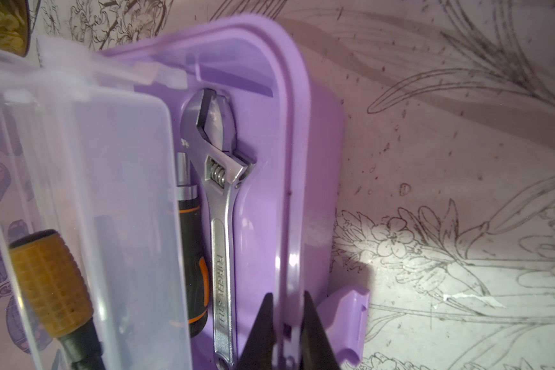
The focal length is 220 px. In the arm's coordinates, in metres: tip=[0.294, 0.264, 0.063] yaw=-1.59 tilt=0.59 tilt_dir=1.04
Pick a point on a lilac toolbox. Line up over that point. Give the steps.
Lilac toolbox: at (292, 199)
Where the gripper would land: (328, 252)
Error right in the picture ≈ 0.008 m (measured in the arm's xy plane; from this camera angle, the point appears left of the landing spot)
Error up in the picture ≈ 0.049 m
Picture right, in the arm's axes = (cos(yaw), sin(yaw)) = (cos(-1.59), sin(-1.59)) = (-0.019, -1.000)
Picture up, in the arm's axes = (-sin(yaw), cos(yaw)) = (1.000, -0.019)
Move = error right × picture right + error up × picture up = 0.008 × (-0.019, -1.000) + 0.049 × (1.000, -0.019) = (0.049, -0.009) m
New position = tip + move = (0.294, 0.264) + (0.049, -0.009) = (0.343, 0.255) m
Distance to move = √(0.049² + (-0.009)²) = 0.050 m
Lined up before moving (within 0.02 m)? 0.050 ≥ 0.02, so no
